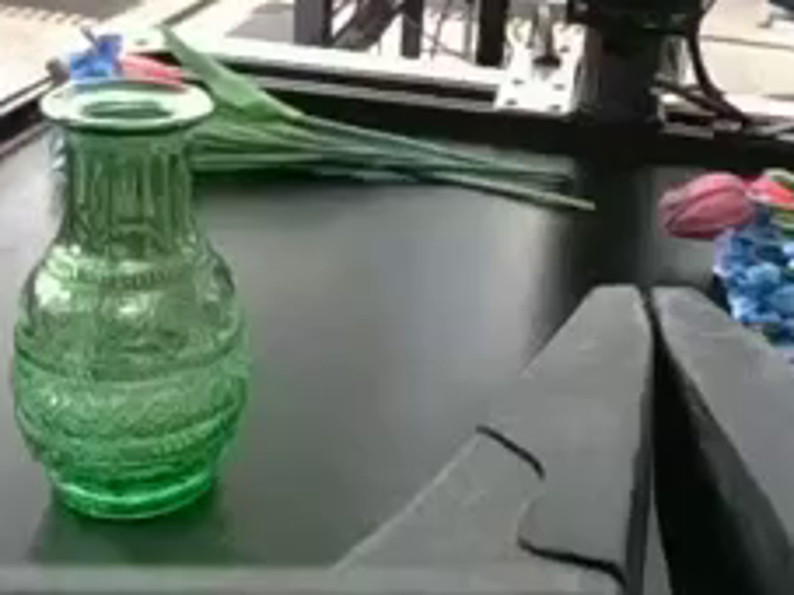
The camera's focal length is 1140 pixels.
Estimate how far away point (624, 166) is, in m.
0.73
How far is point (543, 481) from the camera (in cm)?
6.7
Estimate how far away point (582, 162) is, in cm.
73.5
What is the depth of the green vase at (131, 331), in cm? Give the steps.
Real size ≈ 13.8 cm
Edges: (131, 82), (131, 516)
Size in pixels = 516 - 82 = 434 px
Distance from the camera = focal length * real size / size in pixels = 1140 * 13.8 / 434 = 36.2 cm
